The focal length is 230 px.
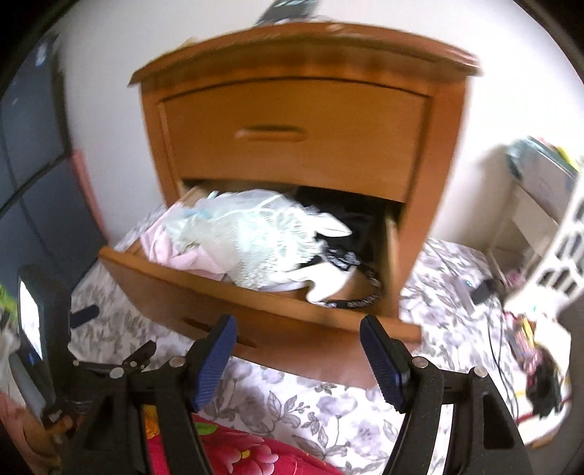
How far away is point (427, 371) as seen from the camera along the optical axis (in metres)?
0.061

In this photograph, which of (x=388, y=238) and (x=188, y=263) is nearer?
(x=188, y=263)

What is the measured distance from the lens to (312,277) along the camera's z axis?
0.800 feet

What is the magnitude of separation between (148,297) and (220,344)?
0.212 metres

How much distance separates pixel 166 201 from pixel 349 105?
1.207ft

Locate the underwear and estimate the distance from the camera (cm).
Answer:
(248, 238), 24.5 cm

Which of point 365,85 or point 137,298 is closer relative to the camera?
point 365,85

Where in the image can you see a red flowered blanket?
[234, 453]

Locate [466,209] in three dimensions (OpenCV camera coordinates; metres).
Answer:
(0.557, -0.156, 0.565)

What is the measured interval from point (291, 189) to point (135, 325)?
19.00 inches

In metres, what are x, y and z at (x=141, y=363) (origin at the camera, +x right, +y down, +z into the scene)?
(-0.149, 0.102, 0.159)

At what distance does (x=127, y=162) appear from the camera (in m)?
0.846

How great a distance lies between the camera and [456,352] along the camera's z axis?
36.9 cm

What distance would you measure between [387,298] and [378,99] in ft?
0.741

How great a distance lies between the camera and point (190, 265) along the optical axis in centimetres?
23.8

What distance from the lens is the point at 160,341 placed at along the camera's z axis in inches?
15.84

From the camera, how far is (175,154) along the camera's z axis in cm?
31.5

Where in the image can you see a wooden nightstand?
(303, 51)

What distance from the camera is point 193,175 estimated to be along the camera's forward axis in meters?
0.337

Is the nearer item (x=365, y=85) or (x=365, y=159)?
(x=365, y=85)
